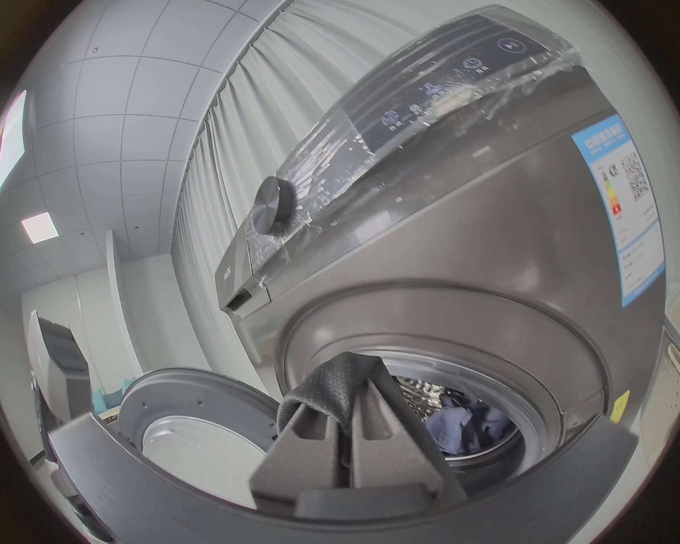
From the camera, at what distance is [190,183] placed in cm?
178.7

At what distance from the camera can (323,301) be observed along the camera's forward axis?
181 mm

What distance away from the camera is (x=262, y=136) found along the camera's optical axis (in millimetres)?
906

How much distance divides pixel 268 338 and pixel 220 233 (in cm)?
147.4

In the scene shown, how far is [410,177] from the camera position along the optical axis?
10.2 centimetres

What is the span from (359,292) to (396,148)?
11.0 centimetres

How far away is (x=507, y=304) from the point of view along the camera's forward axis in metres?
0.09

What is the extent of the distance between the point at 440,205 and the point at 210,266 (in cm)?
207.4

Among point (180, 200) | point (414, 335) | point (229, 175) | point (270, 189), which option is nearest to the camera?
point (414, 335)

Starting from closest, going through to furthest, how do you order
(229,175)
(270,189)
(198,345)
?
1. (270,189)
2. (229,175)
3. (198,345)

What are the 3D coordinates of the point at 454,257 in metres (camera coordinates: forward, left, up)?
(0.101, -0.069, 0.009)

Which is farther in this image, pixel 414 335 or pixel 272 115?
pixel 272 115

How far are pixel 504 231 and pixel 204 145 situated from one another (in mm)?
2414

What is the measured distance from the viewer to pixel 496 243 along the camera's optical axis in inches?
3.35

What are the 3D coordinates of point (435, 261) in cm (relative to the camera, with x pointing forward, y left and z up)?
(10.8, -5.9, 0.6)

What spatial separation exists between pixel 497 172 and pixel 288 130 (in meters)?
1.08

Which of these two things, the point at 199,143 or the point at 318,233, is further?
the point at 199,143

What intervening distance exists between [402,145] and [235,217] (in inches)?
53.38

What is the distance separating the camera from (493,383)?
102mm

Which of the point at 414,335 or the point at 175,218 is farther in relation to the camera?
the point at 175,218

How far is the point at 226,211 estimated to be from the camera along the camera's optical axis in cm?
123.3

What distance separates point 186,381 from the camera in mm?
221

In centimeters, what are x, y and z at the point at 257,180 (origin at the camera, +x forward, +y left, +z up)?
(97.1, 49.4, 54.8)
